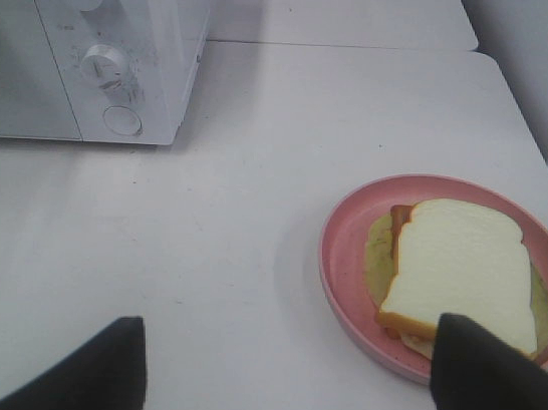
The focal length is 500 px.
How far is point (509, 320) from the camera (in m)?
0.360
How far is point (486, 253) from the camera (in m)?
0.396
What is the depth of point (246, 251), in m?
0.453
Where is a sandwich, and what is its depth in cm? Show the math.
Location: (461, 270)
Edge pixels: (393, 279), (531, 277)
Size in the image = √((531 − 393)² + (279 − 277)²) = 138 px
Actual size ≈ 10.6 cm
Distance from the camera = focal length × actual size ÷ size in the image = 500 × 10.6 ÷ 138 = 38.4 cm
